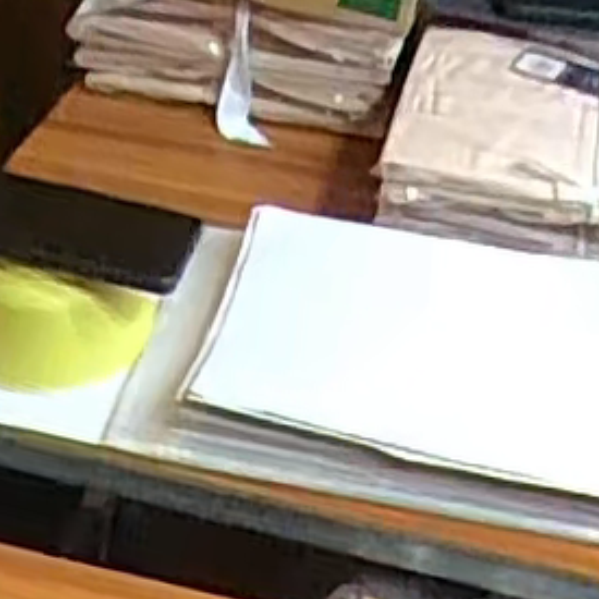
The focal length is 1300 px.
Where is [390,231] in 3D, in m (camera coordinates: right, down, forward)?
(0.061, -0.045, 0.874)

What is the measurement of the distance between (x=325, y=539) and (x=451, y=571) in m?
0.07

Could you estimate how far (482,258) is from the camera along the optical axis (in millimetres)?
889

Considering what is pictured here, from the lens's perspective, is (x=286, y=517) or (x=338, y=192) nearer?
(x=286, y=517)

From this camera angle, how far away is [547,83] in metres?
0.95

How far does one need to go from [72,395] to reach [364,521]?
0.19m

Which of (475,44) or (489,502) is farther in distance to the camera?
(475,44)

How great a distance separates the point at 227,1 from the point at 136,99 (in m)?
0.13

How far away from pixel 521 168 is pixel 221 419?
0.927 feet

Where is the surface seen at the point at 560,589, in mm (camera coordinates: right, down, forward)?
(140, 155, 717)

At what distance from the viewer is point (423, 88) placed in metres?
0.95

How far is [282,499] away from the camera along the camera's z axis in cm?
73.1

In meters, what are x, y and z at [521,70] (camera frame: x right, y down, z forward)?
(0.163, -0.169, 0.962)

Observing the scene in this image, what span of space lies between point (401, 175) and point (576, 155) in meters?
0.12

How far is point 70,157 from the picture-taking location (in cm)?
99.1

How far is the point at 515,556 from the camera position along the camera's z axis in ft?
2.35

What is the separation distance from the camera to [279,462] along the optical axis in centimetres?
72.6

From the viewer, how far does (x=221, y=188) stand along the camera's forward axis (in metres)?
0.97

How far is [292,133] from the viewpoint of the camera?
1.04 meters

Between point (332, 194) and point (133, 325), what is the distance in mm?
256
